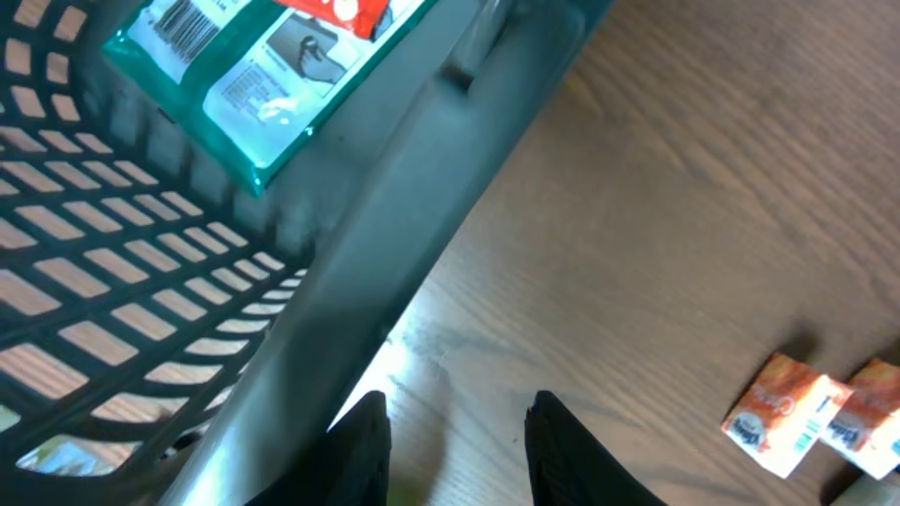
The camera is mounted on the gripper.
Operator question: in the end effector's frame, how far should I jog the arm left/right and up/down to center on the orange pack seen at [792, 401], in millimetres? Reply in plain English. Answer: The sideways and vertical offset from the gripper's axis to the orange pack seen at [792, 401] is 232 millimetres to the right and 155 millimetres down.
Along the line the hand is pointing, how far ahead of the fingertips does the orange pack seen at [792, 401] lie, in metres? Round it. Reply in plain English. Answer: Projected onto the approach axis, the distance from the fingertips to the orange pack seen at [792, 401] comes to 0.16 metres.
